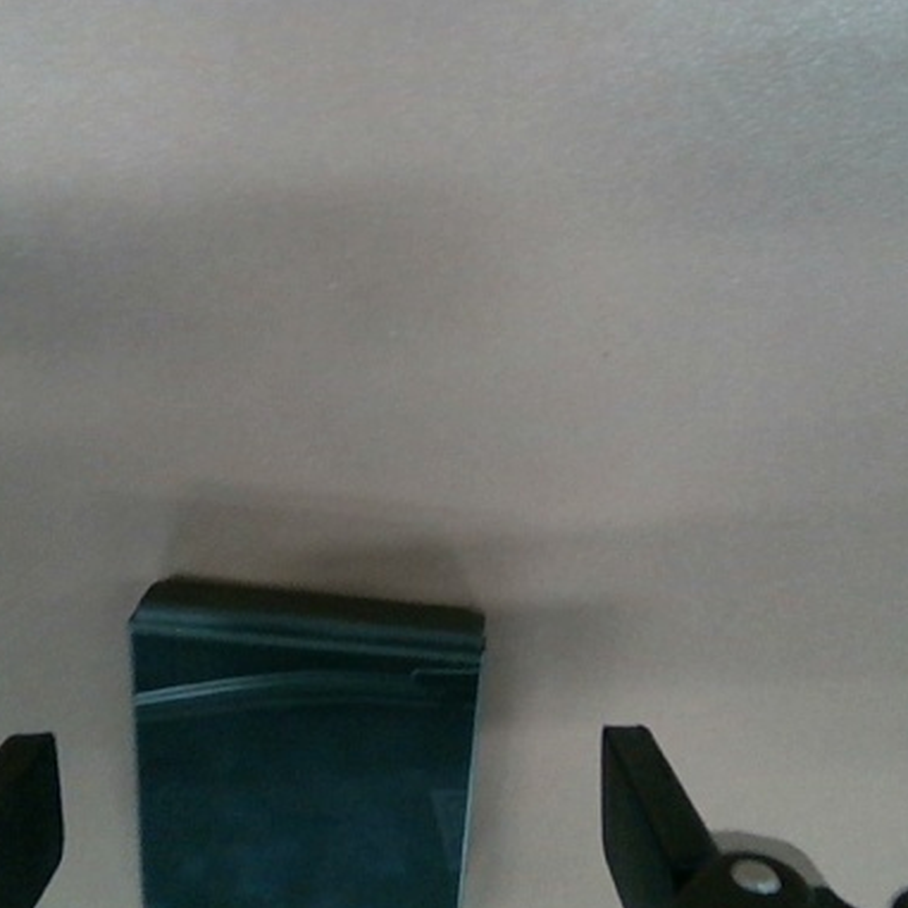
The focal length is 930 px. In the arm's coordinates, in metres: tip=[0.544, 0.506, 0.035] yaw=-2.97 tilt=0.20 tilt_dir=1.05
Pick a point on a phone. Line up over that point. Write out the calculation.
Phone: at (308, 780)
Going straight down, the gripper lands at: (348, 688)
Gap right in the picture: about -0.009 m
Gap up in the picture: about -0.022 m
Picture right, in the arm's axes = (cos(yaw), sin(yaw)) = (cos(-2.97), sin(-2.97)) = (-0.985, -0.171)
Picture up, in the arm's axes = (-sin(yaw), cos(yaw)) = (0.171, -0.985)
Move = gap right * picture right + gap up * picture up = -0.009 * (-0.985, -0.171) + (-0.022) * (0.171, -0.985) = (0.005, 0.023) m
New position = tip + move = (0.544, 0.506) + (0.005, 0.023) = (0.549, 0.529) m
Length of the move = sqrt(0.005^2 + 0.023^2) = 0.024 m
Lined up before the move (within 0.02 m)? 0.024 >= 0.02, so no
